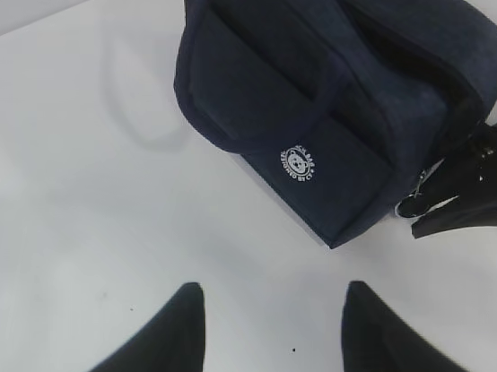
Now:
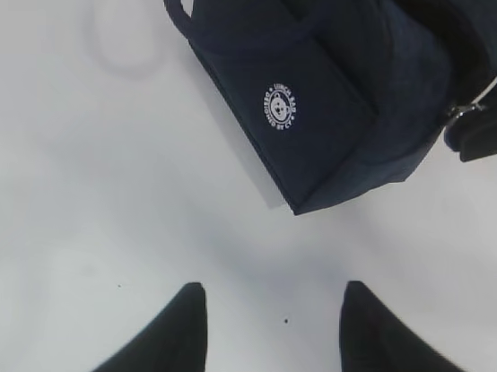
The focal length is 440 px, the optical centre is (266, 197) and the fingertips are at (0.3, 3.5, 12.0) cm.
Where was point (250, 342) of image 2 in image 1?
[256, 366]
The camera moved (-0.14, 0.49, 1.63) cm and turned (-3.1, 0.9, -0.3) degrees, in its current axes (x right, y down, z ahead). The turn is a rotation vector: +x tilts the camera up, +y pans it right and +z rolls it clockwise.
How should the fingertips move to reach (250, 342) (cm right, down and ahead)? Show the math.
Same point in image 1: (256, 366)
Lens distortion: small
Corrected for the turn = (256, 366) rotated by (3.1, -0.9, 0.3) degrees = (249, 339)
Disparity in y = 339 - 342 = -3 px, too small to triangulate
Depth by eye: about 34.0 cm
Right of the camera = (x - centre x) * depth / focal length = (250 - 266) * 34.0 / 440 = -1.2 cm
Down from the camera = (y - centre y) * depth / focal length = (342 - 197) * 34.0 / 440 = 11.2 cm
Offset = (right, down, depth) - fingertips = (-1.2, 11.2, 34.0) - (0.3, 3.5, 12.0) = (-1.5, 7.7, 22.0) cm
If I closed now, would that point be between the fingertips? no
